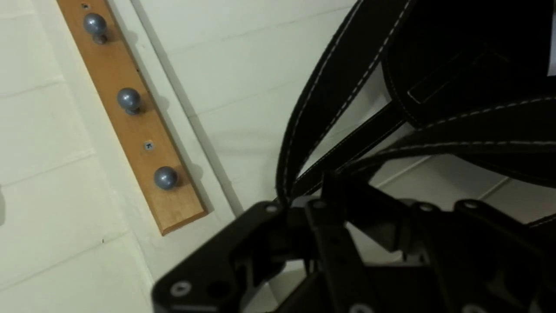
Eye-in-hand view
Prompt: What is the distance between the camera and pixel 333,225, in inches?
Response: 4.2 in

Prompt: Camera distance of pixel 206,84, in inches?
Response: 14.6 in

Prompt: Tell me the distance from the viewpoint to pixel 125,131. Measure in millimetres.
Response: 295 mm

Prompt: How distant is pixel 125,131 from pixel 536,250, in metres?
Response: 0.302 m

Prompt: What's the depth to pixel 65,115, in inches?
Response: 12.4 in

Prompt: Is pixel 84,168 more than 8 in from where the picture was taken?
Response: yep

